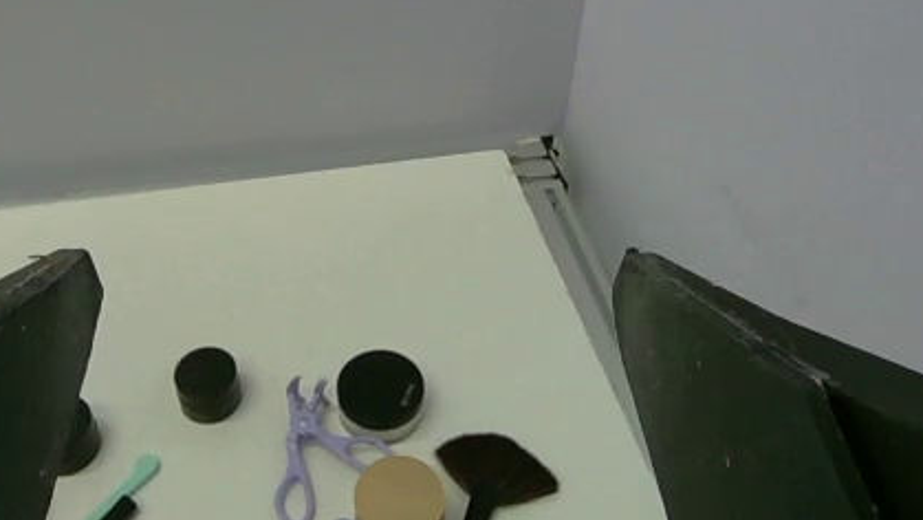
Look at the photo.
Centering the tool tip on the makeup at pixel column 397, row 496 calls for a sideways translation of 0.03 meters to the right.
